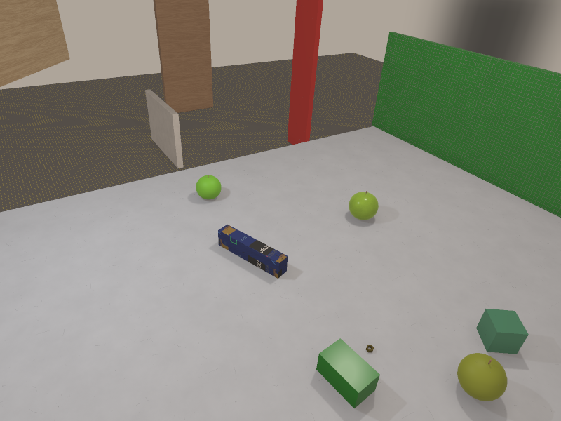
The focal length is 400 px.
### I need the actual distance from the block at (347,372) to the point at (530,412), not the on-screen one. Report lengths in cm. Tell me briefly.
Approximately 32.0 centimeters.

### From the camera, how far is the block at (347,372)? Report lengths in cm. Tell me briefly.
Somewhere near 66.5 centimeters.

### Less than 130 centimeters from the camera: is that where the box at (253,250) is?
yes

